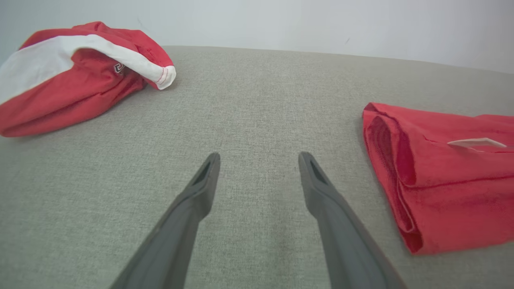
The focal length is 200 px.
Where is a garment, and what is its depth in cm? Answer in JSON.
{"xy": [77, 66], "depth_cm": 19.9}
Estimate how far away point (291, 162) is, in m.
0.185
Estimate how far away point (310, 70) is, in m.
0.310
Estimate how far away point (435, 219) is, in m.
0.145
